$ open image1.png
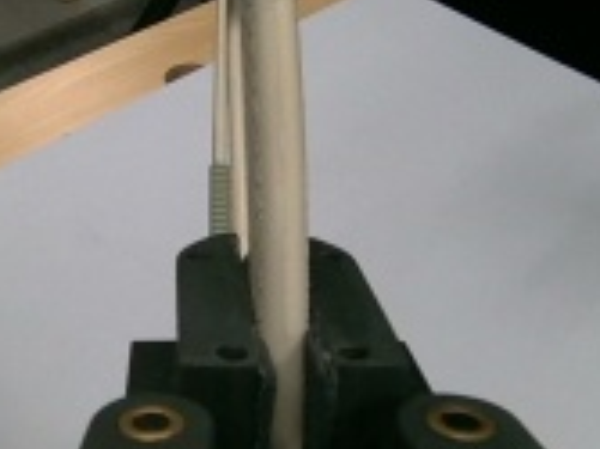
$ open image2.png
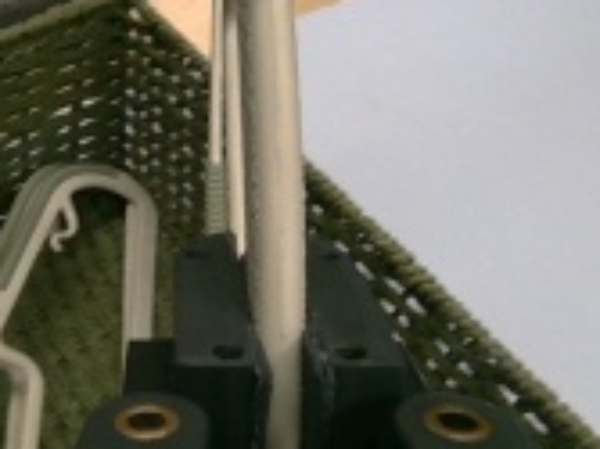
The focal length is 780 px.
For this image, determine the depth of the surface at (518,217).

About 46.9 cm

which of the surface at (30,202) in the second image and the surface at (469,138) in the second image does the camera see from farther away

The surface at (469,138) in the second image

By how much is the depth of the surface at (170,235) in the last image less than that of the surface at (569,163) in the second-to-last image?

21.6 cm

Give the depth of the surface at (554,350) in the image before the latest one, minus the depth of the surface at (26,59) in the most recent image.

15.3 cm

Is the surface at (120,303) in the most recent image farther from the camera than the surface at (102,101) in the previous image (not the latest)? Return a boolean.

False

